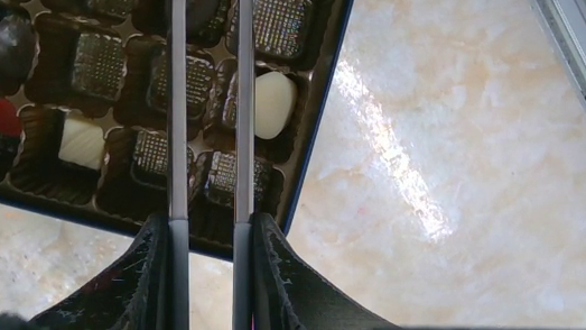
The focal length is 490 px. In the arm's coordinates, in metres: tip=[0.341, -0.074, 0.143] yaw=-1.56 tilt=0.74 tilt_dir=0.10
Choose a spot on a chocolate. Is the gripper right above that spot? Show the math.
Chocolate: pixel (10, 40)
Where the gripper would land: (240, 162)
Error right in the image ≈ -0.115 m
Error up in the image ≈ 0.065 m
Image right, in the arm's axes = (cos(yaw), sin(yaw)) = (cos(-1.56), sin(-1.56)) = (0.011, -1.000)
Image up, in the arm's axes = (-sin(yaw), cos(yaw)) = (1.000, 0.011)
Move = error right × image right + error up × image up = -0.115 × (0.011, -1.000) + 0.065 × (1.000, 0.011) = (0.064, 0.116) m
Goal = tip + move = (0.341, -0.074) + (0.064, 0.116) = (0.405, 0.042) m
Length of the move = √(0.064² + 0.116²) = 0.132 m
Lined up (within 0.02 m)? 0.132 ≥ 0.02, so no
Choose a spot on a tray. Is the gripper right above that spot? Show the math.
Tray: pixel (92, 6)
Where the gripper would land: (240, 162)
Error right in the image ≈ -0.078 m
Error up in the image ≈ 0.084 m
Image right, in the arm's axes = (cos(yaw), sin(yaw)) = (cos(-1.56), sin(-1.56)) = (0.011, -1.000)
Image up, in the arm's axes = (-sin(yaw), cos(yaw)) = (1.000, 0.011)
Move = error right × image right + error up × image up = -0.078 × (0.011, -1.000) + 0.084 × (1.000, 0.011) = (0.083, 0.079) m
Goal = tip + move = (0.341, -0.074) + (0.083, 0.079) = (0.424, 0.005) m
Length of the move = √(0.083² + 0.079²) = 0.115 m
Lined up (within 0.02 m)? 0.115 ≥ 0.02, so no
